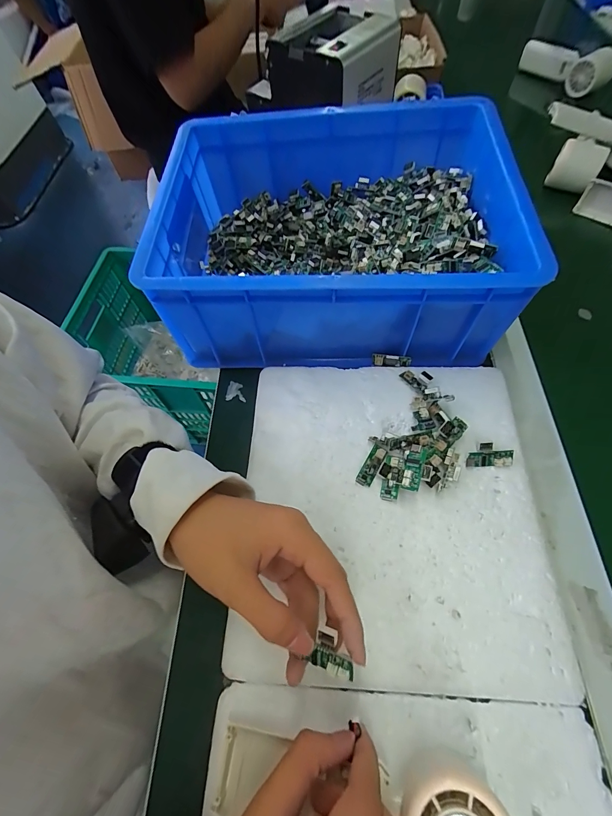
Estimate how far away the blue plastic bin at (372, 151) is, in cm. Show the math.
Endpoints: (129, 271), (558, 263)
True size ≈ 46.7 cm
Size in pixels = sqrt((558 - 129)^2 + (271 - 263)^2) = 429 px
Focal length ≈ 350 px
Distance = focal length * true size / size in pixels = 350 * 46.7 / 429 = 38.1 cm
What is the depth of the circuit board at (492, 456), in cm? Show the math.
Endpoints: (467, 455), (513, 455)
True size ≈ 4.1 cm
Size in pixels = 513 - 467 = 46 px
Distance = focal length * true size / size in pixels = 350 * 4.1 / 46 = 31.2 cm
